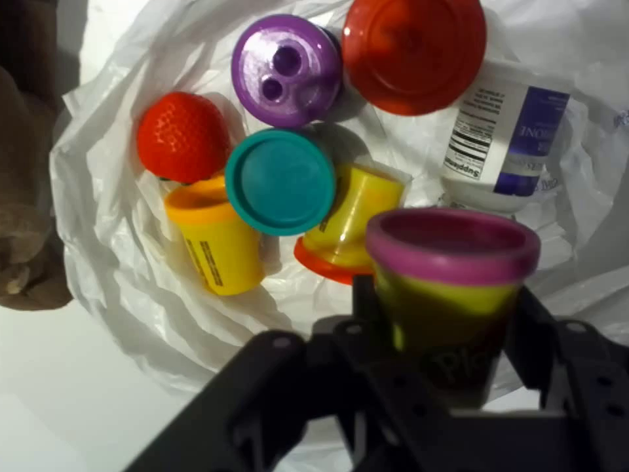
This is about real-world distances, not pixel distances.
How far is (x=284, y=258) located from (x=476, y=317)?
17.2 cm

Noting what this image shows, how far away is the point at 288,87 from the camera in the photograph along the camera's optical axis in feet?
0.64

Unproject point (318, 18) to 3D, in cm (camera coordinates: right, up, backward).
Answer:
(0.2, 10.7, -23.9)

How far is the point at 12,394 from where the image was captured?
37.1cm

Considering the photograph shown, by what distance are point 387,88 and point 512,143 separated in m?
0.09

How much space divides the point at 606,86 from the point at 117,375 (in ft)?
1.16

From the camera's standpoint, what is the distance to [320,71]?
0.638 ft

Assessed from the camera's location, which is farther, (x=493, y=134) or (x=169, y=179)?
(x=169, y=179)

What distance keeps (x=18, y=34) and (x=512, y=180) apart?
0.24m

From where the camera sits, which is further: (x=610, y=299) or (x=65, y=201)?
(x=65, y=201)

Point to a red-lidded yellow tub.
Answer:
(362, 210)

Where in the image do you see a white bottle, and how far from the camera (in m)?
(499, 141), 0.207 m

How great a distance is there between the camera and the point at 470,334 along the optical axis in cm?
13.2

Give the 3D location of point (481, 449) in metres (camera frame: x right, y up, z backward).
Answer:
(0.028, -0.035, -0.078)

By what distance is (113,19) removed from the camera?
0.26 meters

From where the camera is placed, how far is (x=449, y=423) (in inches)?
3.26

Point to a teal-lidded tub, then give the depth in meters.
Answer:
[280,182], 0.224 meters

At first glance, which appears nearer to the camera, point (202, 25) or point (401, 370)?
point (401, 370)

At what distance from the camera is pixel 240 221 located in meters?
0.25

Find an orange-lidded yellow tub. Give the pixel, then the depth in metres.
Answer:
(224,245), 0.252 metres

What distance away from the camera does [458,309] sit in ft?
0.42

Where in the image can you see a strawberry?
(182, 138)
